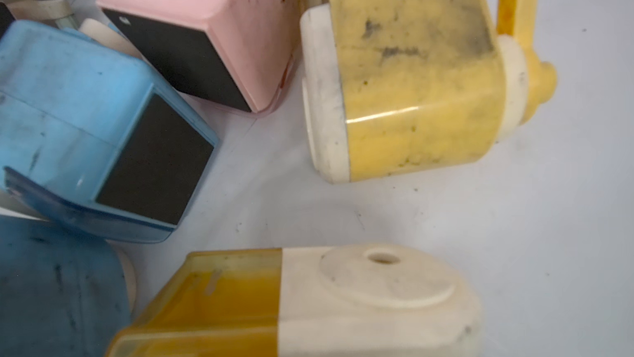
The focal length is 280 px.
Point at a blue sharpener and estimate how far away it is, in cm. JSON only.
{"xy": [81, 130], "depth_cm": 8.4}
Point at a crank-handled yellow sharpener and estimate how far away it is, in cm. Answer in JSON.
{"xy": [411, 86], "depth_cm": 8.2}
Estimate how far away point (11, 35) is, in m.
0.101
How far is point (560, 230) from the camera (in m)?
0.106
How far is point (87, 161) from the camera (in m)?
0.083
